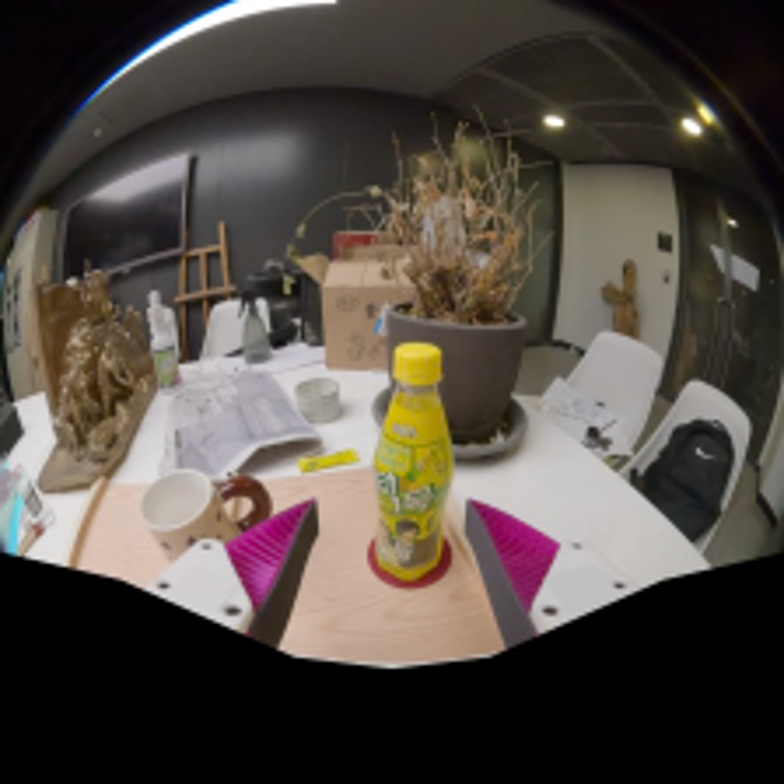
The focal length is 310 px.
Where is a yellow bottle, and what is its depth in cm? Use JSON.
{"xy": [414, 467], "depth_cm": 19.9}
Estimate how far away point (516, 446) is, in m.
0.48
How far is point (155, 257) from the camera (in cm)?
157.1
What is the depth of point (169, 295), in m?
1.82
